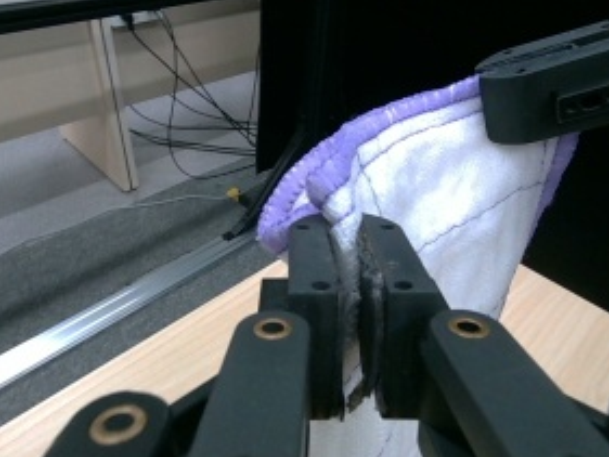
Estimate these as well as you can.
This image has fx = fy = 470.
depth to the cloth located at (451,209)	0.134 metres
additional distance the spot at (40,237) beyond the spot at (408,198)	1.372 metres
foreground pick, the spot at (538,131) vs the spot at (144,271)	the spot at (538,131)
